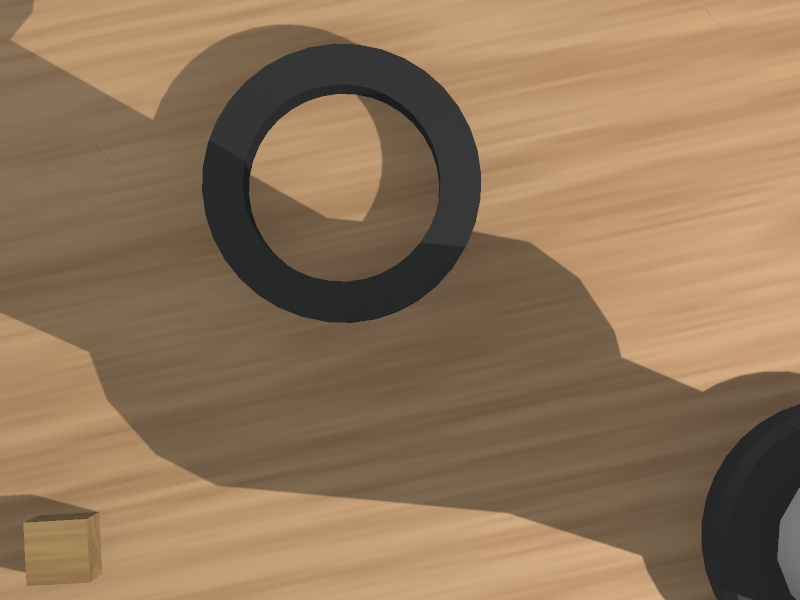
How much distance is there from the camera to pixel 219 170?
23.66 inches

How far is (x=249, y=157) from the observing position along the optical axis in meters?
0.611

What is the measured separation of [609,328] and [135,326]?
0.620 feet

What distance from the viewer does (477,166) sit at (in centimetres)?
60.1

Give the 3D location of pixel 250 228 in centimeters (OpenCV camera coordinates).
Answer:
(-5.7, -2.7, 60.0)

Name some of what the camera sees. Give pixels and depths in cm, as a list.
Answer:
- block (62, 549): 59.8 cm

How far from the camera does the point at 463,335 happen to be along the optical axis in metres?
0.623

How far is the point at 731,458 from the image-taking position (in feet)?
1.992

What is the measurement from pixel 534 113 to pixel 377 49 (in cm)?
7.0

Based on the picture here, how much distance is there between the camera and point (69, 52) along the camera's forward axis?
0.627 metres

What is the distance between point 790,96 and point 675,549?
18.6cm

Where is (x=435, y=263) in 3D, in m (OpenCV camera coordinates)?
(0.014, -0.014, 0.600)

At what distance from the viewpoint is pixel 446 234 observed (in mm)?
600

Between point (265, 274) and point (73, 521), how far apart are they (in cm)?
12.0

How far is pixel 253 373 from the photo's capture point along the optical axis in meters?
0.623
